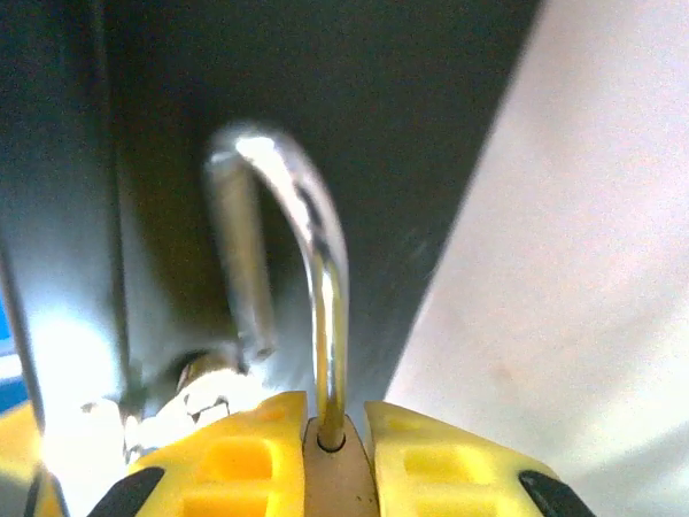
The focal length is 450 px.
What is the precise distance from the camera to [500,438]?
0.348 ft

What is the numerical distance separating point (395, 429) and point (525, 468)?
2.2 cm

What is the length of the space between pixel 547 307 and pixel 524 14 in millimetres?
57

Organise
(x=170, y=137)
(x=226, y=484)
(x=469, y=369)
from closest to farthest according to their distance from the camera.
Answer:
(x=226, y=484) < (x=170, y=137) < (x=469, y=369)

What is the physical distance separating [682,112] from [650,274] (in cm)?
2.5

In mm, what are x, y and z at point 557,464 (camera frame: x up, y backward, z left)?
(-43, -94, -44)

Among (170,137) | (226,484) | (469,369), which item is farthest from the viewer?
(469,369)

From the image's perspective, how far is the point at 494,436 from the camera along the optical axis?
0.352ft

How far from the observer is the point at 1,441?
0.512 feet

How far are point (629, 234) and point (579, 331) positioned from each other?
0.81 inches

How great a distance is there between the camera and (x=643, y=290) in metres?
0.074

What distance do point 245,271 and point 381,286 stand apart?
3.7cm

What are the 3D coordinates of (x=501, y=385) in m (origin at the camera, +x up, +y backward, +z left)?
(-0.029, -0.103, -0.036)

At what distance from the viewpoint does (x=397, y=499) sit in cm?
5.8

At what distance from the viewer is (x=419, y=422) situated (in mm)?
80

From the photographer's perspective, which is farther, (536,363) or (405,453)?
(536,363)

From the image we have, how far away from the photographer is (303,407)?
3.40 inches

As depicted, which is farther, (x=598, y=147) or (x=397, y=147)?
(x=397, y=147)

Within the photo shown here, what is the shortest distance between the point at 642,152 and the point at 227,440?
3.16 inches

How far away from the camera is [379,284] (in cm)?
12.0

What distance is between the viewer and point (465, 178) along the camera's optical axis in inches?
4.24

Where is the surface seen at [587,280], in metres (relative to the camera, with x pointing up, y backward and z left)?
(-0.004, -0.082, -0.044)
